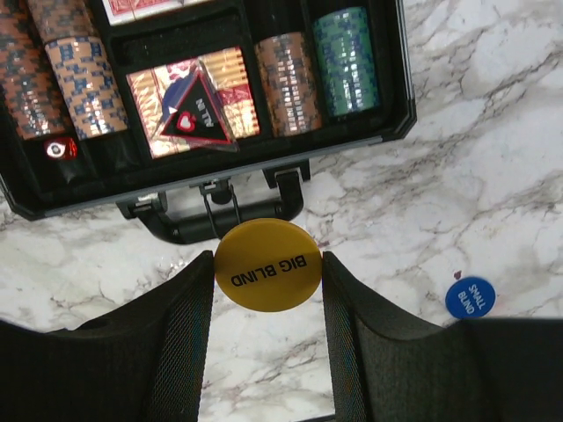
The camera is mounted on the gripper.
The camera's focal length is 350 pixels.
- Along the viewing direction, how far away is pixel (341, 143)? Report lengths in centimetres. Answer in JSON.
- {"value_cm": 26}
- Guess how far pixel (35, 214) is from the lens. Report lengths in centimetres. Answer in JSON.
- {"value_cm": 27}
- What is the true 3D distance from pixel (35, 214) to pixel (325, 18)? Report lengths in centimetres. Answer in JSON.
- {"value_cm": 27}
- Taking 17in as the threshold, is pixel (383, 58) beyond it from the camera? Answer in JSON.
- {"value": false}
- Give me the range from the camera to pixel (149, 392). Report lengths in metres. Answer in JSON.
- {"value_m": 0.07}
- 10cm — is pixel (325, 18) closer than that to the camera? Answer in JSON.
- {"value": false}
